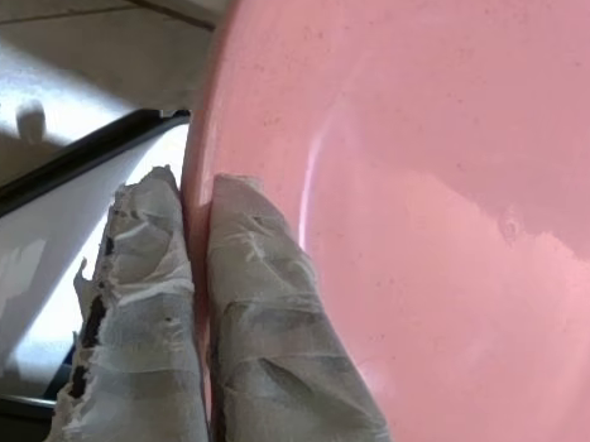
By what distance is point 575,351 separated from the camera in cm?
22.1

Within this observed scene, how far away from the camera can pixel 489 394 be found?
0.206 m

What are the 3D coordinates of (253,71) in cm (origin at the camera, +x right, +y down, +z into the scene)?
(-0.8, -2.6, 14.7)

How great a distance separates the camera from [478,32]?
192 mm

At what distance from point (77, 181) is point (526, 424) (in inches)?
13.62

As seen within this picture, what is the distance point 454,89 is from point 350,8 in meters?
0.035

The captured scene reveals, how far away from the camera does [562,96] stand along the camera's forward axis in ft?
0.686

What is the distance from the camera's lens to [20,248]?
481 millimetres

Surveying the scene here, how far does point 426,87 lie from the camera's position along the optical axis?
186 millimetres

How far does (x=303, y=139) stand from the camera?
0.166 m

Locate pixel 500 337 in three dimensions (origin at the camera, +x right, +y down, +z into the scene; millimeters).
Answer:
(47, 28, 207)

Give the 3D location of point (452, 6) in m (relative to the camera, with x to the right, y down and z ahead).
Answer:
(0.032, -0.045, 0.186)

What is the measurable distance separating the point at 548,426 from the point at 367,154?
88mm

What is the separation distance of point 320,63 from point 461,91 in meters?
0.041

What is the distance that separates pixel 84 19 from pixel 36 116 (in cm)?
9.8

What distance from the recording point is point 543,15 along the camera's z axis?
0.663 feet

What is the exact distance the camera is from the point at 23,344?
0.477m

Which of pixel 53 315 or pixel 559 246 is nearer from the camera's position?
pixel 559 246

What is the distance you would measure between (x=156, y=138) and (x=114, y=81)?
0.837 feet
